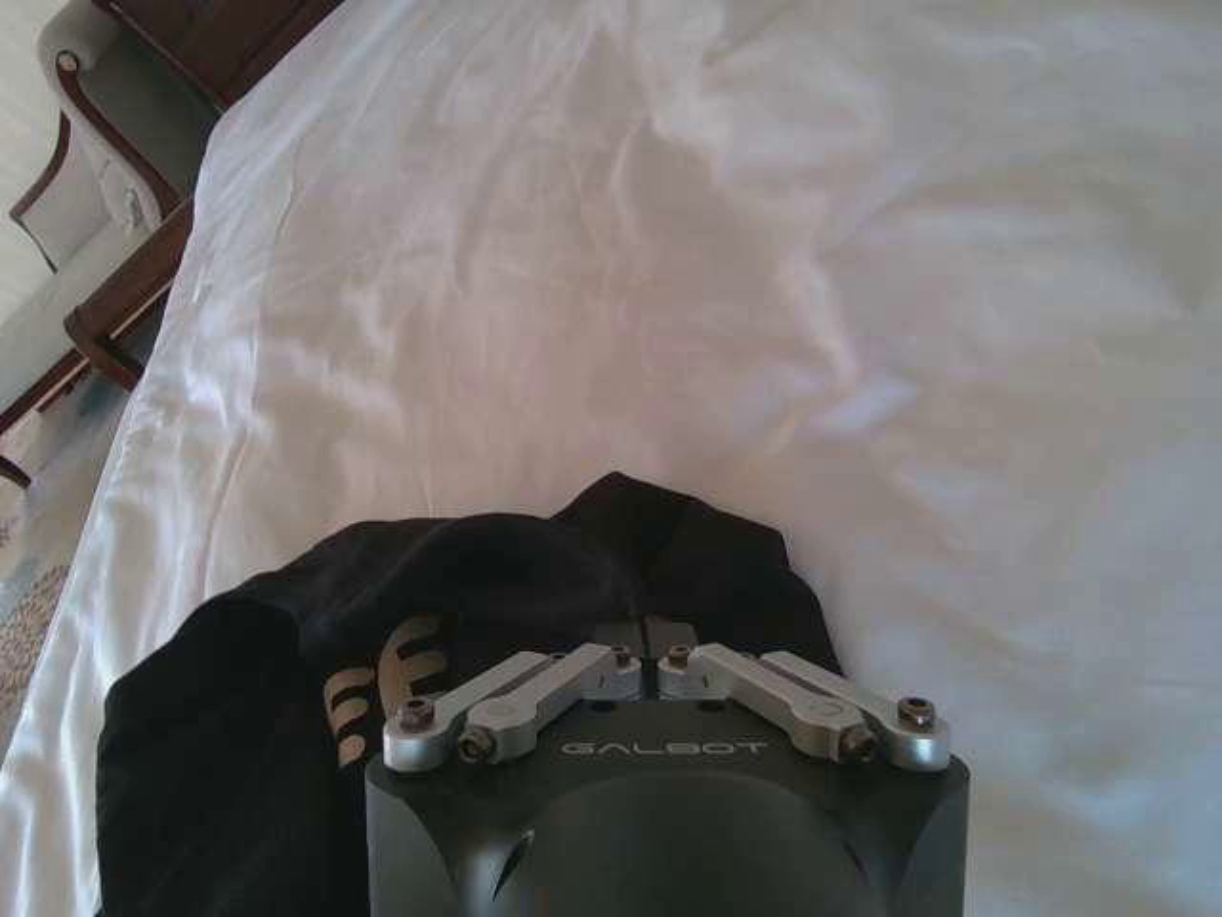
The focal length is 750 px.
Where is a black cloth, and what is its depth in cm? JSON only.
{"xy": [239, 736], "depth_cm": 32.6}
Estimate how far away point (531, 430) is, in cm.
39.4
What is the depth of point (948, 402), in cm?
27.2
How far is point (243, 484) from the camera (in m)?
0.53
